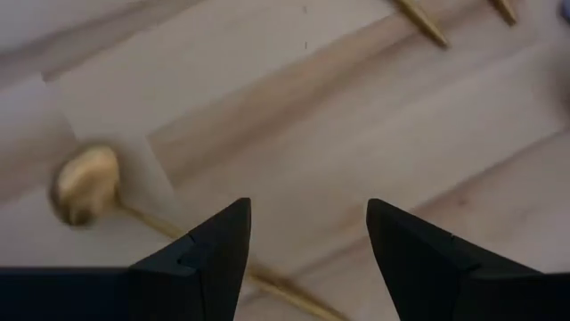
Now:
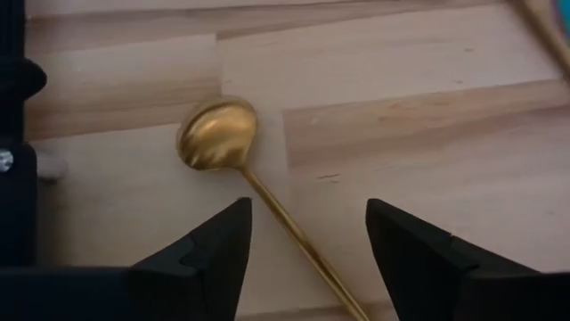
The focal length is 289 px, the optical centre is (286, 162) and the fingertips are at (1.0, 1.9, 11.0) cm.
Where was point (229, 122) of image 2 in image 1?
[95, 166]
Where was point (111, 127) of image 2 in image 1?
out of view
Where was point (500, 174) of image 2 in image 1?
[367, 121]
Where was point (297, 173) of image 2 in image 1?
[182, 190]
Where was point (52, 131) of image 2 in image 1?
out of view
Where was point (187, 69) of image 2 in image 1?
[28, 123]
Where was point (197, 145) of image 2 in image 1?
[69, 201]
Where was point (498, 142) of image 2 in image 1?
[358, 92]
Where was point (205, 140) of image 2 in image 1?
[76, 192]
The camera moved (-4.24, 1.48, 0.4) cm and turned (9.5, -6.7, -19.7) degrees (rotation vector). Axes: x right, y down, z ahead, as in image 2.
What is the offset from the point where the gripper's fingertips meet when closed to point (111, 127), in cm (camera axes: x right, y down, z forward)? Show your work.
In image 1: out of view, so can't triangulate
Depth by eye: about 13.0 cm
Right of the camera = (x - centre x) * depth / focal length = (111 - 286) * 13.0 / 289 = -7.9 cm
Down from the camera = (y - centre y) * depth / focal length = (127 - 162) * 13.0 / 289 = -1.6 cm
From the fingertips = (right, down, depth) - fingertips = (-7.9, -1.6, 13.0) - (1.0, 1.9, 11.0) = (-8.9, -3.5, 2.0) cm
Would the fingertips close on that exact spot? no
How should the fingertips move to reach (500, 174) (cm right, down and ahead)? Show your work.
In image 1: (367, 121)
Lens distortion: small
Without the rotation = (367, 121) rotated by (-9.5, 6.7, 19.7) degrees = (405, 204)
Disparity in x = 405 - 500 = -95 px
Pixels from centre = 405 - 286 = 119 px
Depth = (focal length * move right - pixels from centre * move ahead) / disparity = (289 * (-4.24) - 119 * 0.4) / (-95) = (-1225.36 - 47.6) / (-95) = -1272.96 / (-95) = 13.4 cm
Right of the camera = (x - centre x) * depth / focal length = (500 - 286) * 13.4 / 289 = 9.9 cm
Down from the camera = (y - centre y) * depth / focal length = (174 - 162) * 13.4 / 289 = 0.6 cm
From the fingertips = (right, down, depth) - fingertips = (9.9, 0.6, 13.4) - (1.0, 1.9, 11.0) = (8.9, -1.3, 2.4) cm
Would the fingertips close on that exact spot? no
